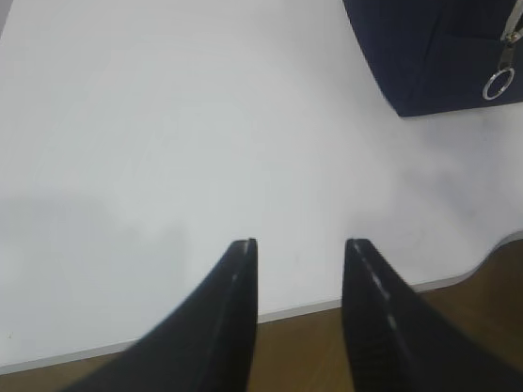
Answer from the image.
- You're looking through the wrist camera. How would you move to aim straight at the bag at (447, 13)?
- 106 mm right / 48 mm up.
- So how far away from us is the bag in this picture?
- 329 mm.
